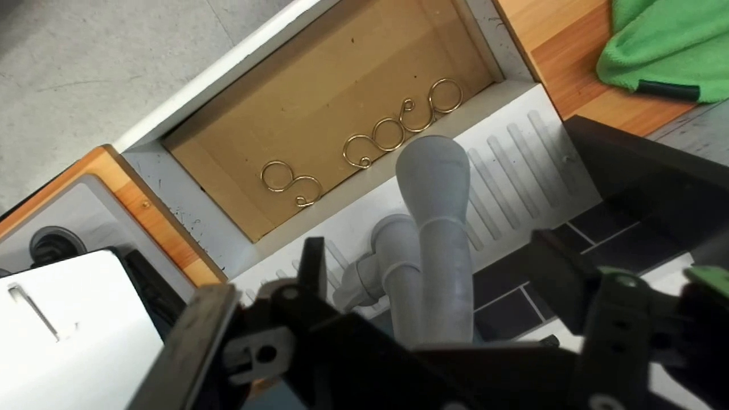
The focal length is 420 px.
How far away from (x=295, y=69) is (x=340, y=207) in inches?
5.91

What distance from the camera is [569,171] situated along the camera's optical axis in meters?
0.35

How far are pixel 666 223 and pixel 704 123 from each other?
96 mm

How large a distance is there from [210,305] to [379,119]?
360mm

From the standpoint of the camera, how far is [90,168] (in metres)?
0.37

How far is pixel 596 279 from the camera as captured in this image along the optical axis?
12.0 cm

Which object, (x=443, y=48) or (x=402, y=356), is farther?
(x=443, y=48)

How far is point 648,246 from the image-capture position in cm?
27.9

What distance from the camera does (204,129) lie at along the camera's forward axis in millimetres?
446

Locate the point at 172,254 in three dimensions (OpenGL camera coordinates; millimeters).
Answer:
(-185, -46, -401)

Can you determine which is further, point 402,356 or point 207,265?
point 207,265

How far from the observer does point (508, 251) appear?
37.6cm

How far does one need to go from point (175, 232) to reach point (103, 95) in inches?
27.35

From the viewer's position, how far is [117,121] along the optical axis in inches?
36.48

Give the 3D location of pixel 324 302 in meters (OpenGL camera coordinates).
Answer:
(-0.011, -0.026, -0.111)

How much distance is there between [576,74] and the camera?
325 mm

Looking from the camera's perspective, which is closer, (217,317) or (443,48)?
(217,317)
